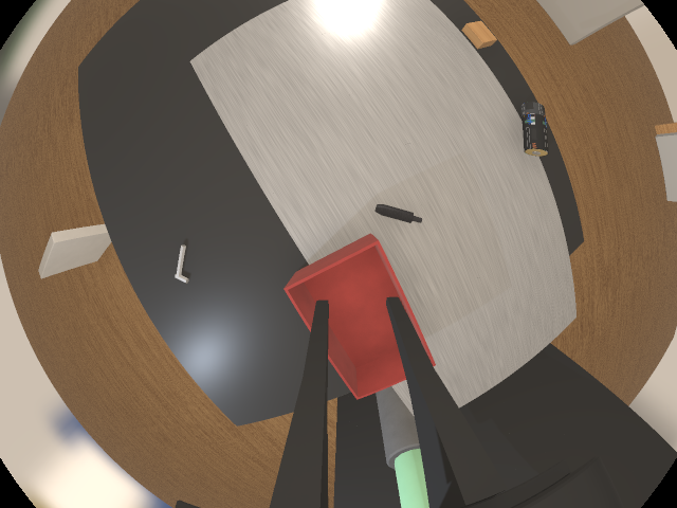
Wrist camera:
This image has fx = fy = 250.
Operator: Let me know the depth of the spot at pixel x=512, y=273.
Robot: 10 inches
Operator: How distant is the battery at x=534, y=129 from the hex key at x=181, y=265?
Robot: 18 inches
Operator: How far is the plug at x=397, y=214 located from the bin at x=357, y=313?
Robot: 4 inches
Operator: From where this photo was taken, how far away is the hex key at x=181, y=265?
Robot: 10 inches
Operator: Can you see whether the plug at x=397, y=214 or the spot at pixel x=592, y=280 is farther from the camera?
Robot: the spot at pixel x=592, y=280
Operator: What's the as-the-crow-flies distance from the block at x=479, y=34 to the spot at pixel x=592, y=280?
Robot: 62 inches
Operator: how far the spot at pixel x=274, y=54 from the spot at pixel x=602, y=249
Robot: 70 inches
